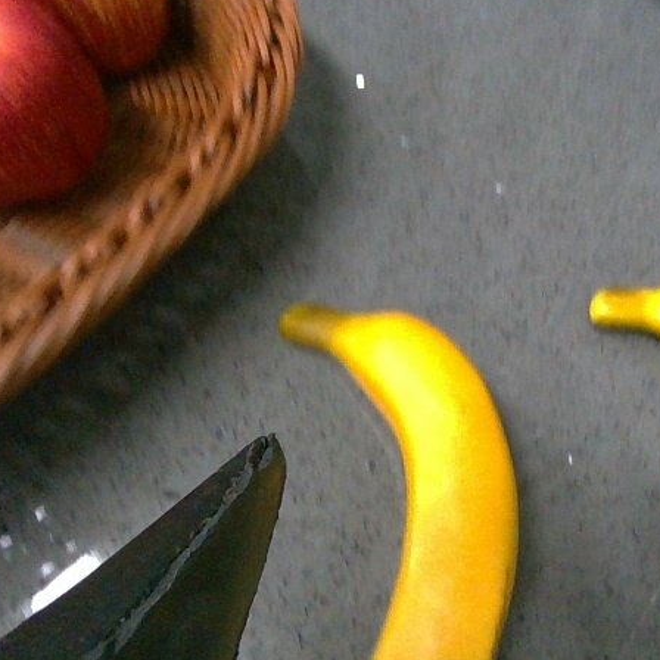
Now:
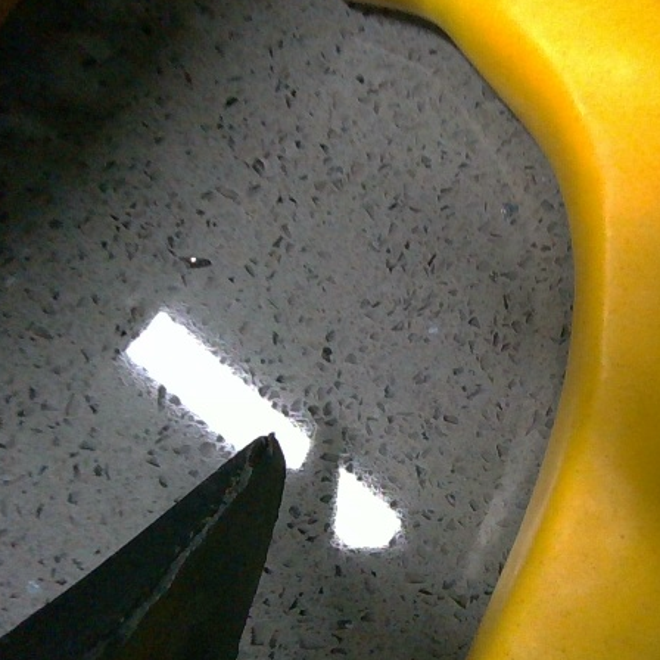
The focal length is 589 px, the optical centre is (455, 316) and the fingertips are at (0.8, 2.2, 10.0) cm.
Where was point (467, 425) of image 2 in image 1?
[335, 605]
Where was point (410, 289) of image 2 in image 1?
[306, 514]
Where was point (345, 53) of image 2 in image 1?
[280, 367]
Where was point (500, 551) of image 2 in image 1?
out of view
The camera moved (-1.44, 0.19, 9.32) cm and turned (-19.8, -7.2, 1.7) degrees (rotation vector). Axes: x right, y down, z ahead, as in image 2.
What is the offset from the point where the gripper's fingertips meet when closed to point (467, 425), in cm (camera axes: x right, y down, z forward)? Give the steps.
Match in image 1: (335, 605)
Lens distortion: too large to triangulate
Depth by eye ≈ 12.4 cm
Right of the camera = (x - centre x) * depth / focal length = (467 - 455) * 12.4 / 589 = 0.3 cm
Down from the camera = (y - centre y) * depth / focal length = (425 - 316) * 12.4 / 589 = 2.3 cm
Offset = (right, down, depth) - fingertips = (0.3, 2.3, 12.4) - (0.8, 2.2, 10.0) = (-0.5, 0.1, 2.4) cm
Would the fingertips close on that exact spot? no
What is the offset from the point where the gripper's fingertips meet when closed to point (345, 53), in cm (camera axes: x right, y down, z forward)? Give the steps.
Match in image 1: (280, 367)
Lens distortion: small
Corrected for the turn = (280, 367) rotated by (19.8, 7.2, -1.7) degrees = (353, 165)
Shift in y = 165 - 53 = 112 px
Pixels from centre = 165 - 316 = -151 px
Depth = (focal length * move down - pixels from centre * move ahead) / shift = (589 * 0.19 - (-151) * 9.32) / 112 = (111.91 - (-1407.32)) / 112 = 1519.23 / 112 = 13.6 cm
Right of the camera = (x - centre x) * depth / focal length = (345 - 455) * 13.6 / 589 = -2.5 cm
Down from the camera = (y - centre y) * depth / focal length = (53 - 316) * 13.6 / 589 = -6.1 cm
Offset = (right, down, depth) - fingertips = (-2.5, -6.1, 13.6) - (0.8, 2.2, 10.0) = (-3.3, -8.3, 3.6) cm
Would the fingertips close on that exact spot? no
